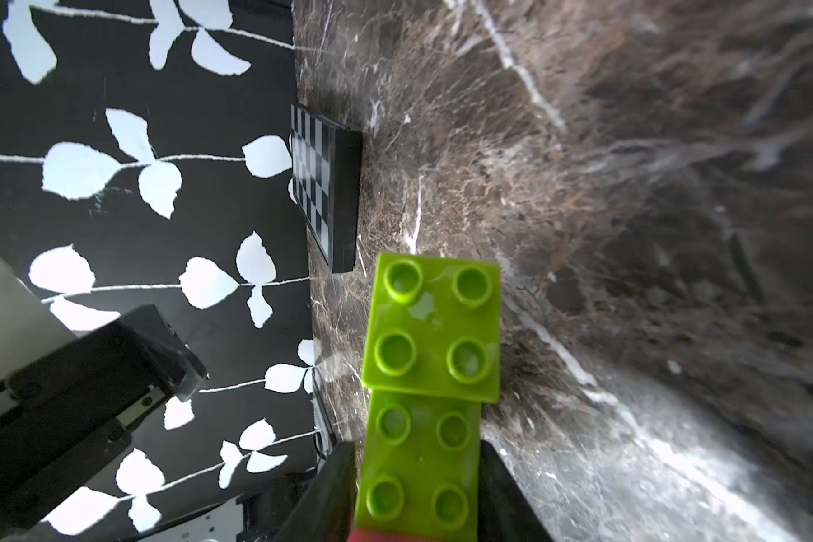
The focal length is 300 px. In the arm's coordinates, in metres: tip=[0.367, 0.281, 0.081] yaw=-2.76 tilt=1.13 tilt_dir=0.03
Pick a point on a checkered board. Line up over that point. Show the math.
Checkered board: at (327, 147)
Spot straight below the gripper: (557, 400)
Gap right in the image ≈ -0.245 m
Gap up in the image ≈ 0.139 m
Image right, in the arm's axes = (cos(yaw), sin(yaw)) = (cos(-2.76), sin(-2.76)) = (-0.928, -0.372)
Image up, in the arm's axes = (-sin(yaw), cos(yaw)) = (0.372, -0.928)
Move = gap right × image right + gap up × image up = -0.245 × (-0.928, -0.372) + 0.139 × (0.372, -0.928) = (0.279, -0.038) m
Target = tip + move = (0.367, 0.281) + (0.279, -0.038) = (0.646, 0.243) m
Length of the move = √(0.279² + (-0.038)²) = 0.282 m
Lined up to begin with (within 0.02 m)? 0.282 ≥ 0.02, so no
